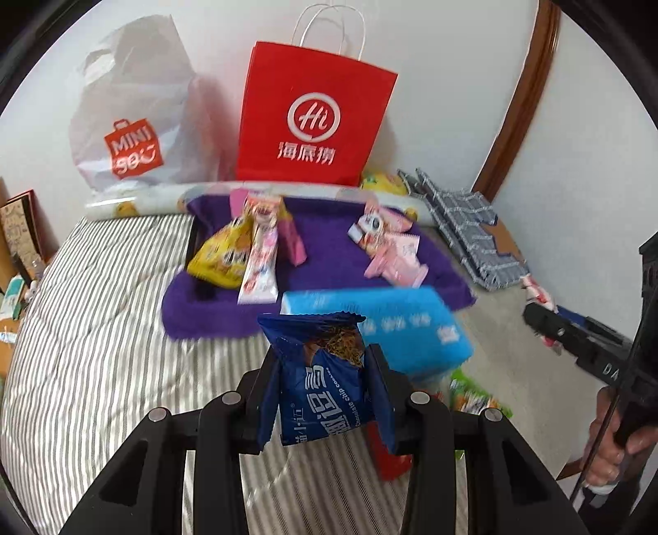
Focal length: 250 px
Question: Please tell me whether the light blue box seen at column 395, row 321 or the spot at column 486, row 210 is farther from the camera. Answer in a sentence.
Answer: Of the light blue box seen at column 395, row 321 and the spot at column 486, row 210, the one with the larger depth is the spot at column 486, row 210.

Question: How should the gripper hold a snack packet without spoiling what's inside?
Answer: It should squeeze gently, since too much pressure could crush the snack or burst the packet.

Question: Check whether the red wrapper seen at column 391, row 461 lies at a greater depth than the purple cloth seen at column 321, row 243. Return a boolean.
Answer: False

Question: Compute the depth of the dark blue cookie packet seen at column 319, row 371 in camera coordinates. Answer in a sentence.
Answer: The dark blue cookie packet seen at column 319, row 371 lies at roughly 10.2 cm from the camera.

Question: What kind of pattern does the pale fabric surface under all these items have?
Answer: It has thin dark stripes on a light background.

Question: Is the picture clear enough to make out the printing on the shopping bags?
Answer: Yes, the scene is bright and sharp enough to make out the printing on the bags.

Question: How far would I have to move to get from the red wrapper seen at column 391, row 461 to the red paper bag seen at column 313, row 119 in a straight line? Answer in a sentence.
Answer: The direct distance between the red wrapper seen at column 391, row 461 and the red paper bag seen at column 313, row 119 works out to 44.2 cm.

